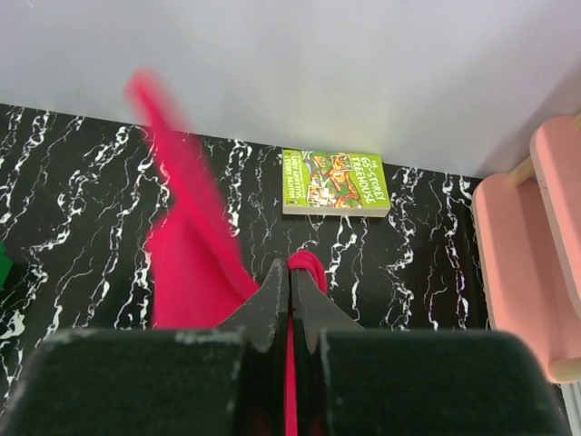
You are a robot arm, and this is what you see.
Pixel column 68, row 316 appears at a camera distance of 0.54 m.
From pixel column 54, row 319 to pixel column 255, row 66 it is 0.50 m.
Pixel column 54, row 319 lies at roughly 0.54 m from the camera.
